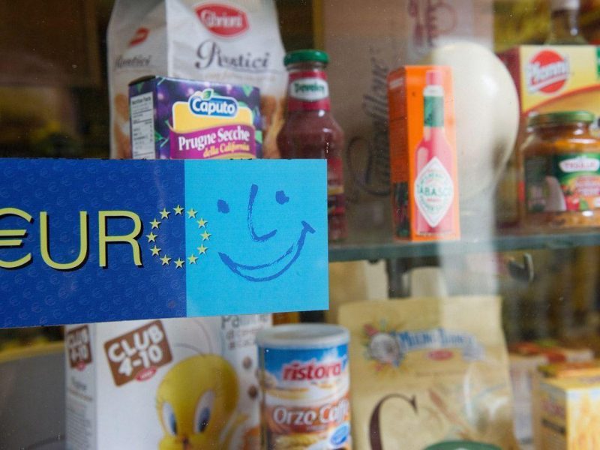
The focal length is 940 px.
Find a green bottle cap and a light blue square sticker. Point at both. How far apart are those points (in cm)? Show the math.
Green bottle cap: at (306, 56), depth ≈ 79.7 cm
Light blue square sticker: at (255, 236), depth ≈ 60.3 cm
Gap across the image ≈ 15.3 cm
Depth gap = 79.7 - 60.3 = 19.4 cm
Distance = √(gap across the image² + depth gap²) = √(15.3² + 19.4²) = 24.7 cm
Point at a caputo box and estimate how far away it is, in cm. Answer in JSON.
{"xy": [193, 119], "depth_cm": 73.9}
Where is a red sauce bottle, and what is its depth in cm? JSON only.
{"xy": [314, 128], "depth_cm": 80.9}
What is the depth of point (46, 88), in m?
0.752
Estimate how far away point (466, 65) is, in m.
0.863
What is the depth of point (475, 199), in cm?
87.1
